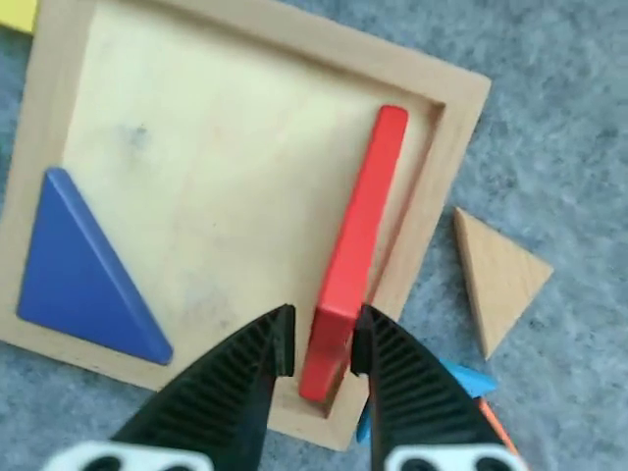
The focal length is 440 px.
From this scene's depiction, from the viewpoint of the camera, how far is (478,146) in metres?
0.130

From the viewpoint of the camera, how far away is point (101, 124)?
5.12 inches

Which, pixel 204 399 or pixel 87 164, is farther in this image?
pixel 87 164

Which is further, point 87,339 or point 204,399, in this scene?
point 87,339

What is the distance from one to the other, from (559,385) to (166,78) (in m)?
0.153

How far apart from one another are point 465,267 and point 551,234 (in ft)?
0.093

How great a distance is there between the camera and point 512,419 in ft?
0.475

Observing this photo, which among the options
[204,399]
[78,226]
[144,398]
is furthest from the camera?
[144,398]

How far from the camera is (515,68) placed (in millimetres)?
126

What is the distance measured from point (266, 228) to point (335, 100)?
0.042 metres

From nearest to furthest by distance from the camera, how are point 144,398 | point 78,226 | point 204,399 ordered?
point 204,399
point 78,226
point 144,398

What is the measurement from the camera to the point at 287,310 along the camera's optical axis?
115 millimetres

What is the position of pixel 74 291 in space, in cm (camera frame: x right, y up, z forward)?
(-7.4, -1.7, 13.1)

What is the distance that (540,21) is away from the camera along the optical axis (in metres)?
0.124

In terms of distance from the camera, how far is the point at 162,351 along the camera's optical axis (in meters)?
0.135

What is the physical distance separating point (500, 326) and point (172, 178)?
0.107m

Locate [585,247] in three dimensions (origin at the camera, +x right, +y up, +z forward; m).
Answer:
(0.078, -0.004, 0.134)

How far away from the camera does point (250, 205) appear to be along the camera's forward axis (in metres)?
0.133

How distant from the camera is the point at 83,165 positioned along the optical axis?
132 millimetres

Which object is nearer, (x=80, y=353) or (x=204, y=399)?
(x=204, y=399)

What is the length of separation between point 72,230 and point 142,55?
2.12 inches

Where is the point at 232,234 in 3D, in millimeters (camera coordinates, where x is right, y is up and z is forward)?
(-29, 1, 134)

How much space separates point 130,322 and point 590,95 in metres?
0.149
